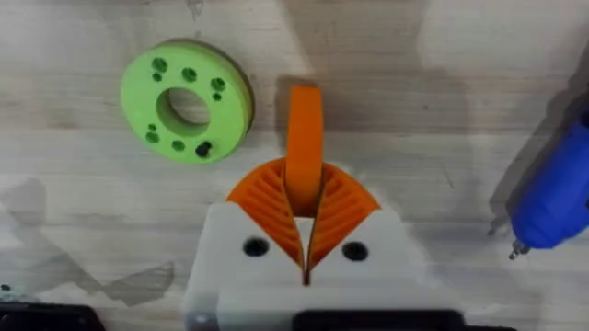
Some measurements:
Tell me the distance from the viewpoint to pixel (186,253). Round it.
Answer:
33 centimeters
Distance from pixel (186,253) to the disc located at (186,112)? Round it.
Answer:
16 centimeters
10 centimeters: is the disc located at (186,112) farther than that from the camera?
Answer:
yep
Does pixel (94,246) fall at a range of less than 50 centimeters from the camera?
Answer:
yep
